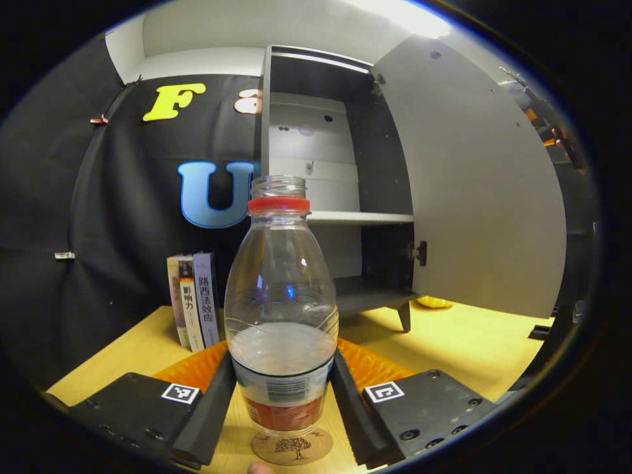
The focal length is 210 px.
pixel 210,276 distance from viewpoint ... 0.388 m
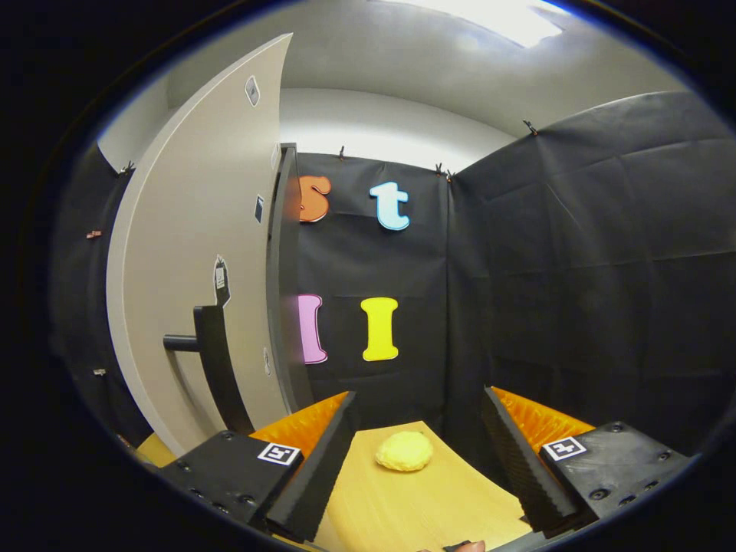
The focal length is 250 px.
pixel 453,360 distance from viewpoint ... 0.688 m
